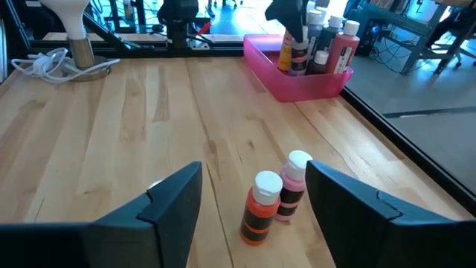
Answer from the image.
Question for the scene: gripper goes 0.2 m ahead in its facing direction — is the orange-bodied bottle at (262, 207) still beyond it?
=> no
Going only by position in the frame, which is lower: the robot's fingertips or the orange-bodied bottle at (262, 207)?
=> The orange-bodied bottle at (262, 207) is lower in the frame.
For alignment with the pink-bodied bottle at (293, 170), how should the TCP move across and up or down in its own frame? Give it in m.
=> To center the pink-bodied bottle at (293, 170) on the tool axis, the gripper moves 0.049 m right and 0.073 m down.
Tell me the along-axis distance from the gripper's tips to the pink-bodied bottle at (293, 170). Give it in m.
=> I'd say 0.130 m.
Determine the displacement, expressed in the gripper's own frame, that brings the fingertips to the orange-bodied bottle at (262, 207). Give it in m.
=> It's 0.014 m right, 0.096 m down and 0.100 m forward in the gripper's frame.
